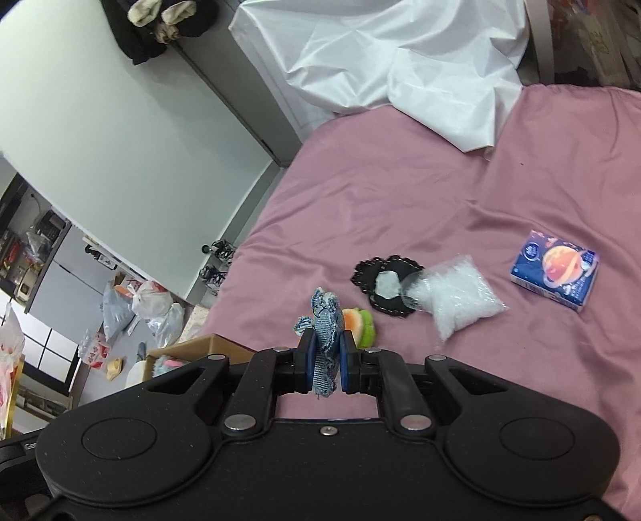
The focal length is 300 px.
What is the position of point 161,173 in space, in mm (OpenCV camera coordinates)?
(-763, -414, 1174)

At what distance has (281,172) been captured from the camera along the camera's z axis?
1657 mm

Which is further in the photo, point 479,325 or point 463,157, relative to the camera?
point 463,157

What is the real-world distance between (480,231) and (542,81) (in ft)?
1.741

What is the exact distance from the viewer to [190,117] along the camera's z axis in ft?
4.019

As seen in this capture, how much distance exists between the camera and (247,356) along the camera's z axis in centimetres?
28.4

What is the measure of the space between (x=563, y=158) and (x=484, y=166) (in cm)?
10.3

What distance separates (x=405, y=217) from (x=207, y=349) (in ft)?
0.863

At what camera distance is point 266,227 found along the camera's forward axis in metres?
0.489

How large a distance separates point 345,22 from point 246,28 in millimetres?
234

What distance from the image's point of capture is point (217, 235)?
1.439 metres

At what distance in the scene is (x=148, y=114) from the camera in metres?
1.060

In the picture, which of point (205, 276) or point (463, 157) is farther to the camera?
point (205, 276)

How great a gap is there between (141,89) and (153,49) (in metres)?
0.197

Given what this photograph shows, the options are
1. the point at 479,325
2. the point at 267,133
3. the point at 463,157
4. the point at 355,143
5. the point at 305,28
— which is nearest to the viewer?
the point at 479,325

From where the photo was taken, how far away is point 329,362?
5.14 inches

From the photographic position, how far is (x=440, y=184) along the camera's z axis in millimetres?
333

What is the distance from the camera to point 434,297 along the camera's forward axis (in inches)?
9.15

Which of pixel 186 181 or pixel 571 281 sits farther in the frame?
pixel 186 181

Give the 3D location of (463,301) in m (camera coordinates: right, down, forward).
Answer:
(0.106, 0.030, 0.217)

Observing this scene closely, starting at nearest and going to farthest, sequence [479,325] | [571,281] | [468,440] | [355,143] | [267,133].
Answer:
[468,440]
[571,281]
[479,325]
[355,143]
[267,133]

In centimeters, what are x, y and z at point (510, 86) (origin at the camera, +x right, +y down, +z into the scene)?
(26.7, -26.0, 32.0)

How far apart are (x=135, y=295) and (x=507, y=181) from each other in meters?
1.453
